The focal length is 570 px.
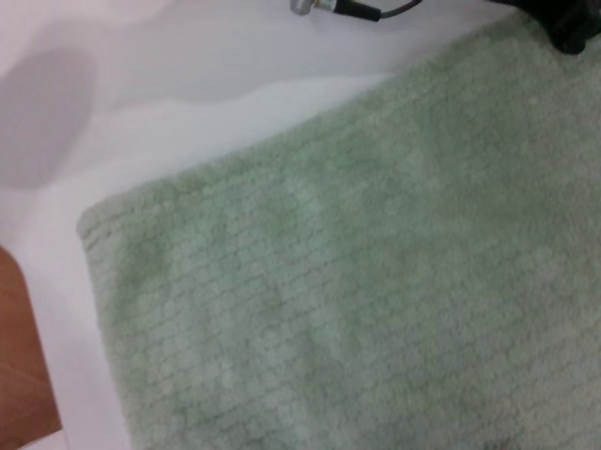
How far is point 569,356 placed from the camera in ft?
0.83

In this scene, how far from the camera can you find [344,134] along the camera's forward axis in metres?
0.30

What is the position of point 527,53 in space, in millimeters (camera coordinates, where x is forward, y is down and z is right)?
(299, -90, 115)

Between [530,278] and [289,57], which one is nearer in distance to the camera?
[530,278]

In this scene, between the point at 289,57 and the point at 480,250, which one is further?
the point at 289,57

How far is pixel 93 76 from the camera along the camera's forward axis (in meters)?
0.35

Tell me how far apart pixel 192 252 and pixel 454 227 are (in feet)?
0.44

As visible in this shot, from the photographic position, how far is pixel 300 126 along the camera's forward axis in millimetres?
308

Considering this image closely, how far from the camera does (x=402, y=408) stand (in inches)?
10.13

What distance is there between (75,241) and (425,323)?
19.4cm

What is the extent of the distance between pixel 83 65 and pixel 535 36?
10.39 inches

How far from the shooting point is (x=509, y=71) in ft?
0.98

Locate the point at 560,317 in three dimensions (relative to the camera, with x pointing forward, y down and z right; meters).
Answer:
(0.258, 0.041, 0.114)

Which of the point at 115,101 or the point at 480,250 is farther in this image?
the point at 115,101

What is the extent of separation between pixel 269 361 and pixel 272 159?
105 millimetres

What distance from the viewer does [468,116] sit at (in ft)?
0.97

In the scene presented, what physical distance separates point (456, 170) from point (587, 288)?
0.266 feet

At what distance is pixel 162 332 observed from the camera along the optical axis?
287 mm

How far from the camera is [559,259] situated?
0.873 feet

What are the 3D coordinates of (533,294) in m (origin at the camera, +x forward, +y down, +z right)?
(0.263, 0.032, 0.104)

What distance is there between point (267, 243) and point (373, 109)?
0.09m
